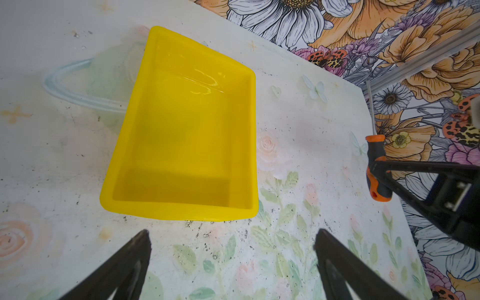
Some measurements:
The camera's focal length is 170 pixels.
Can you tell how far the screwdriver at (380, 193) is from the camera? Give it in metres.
0.211 metres.
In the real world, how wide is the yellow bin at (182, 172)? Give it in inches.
6.8 inches.
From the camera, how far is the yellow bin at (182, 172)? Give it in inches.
10.5 inches.
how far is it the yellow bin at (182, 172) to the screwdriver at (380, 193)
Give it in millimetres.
273 millimetres.
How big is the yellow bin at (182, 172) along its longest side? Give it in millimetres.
250 millimetres.
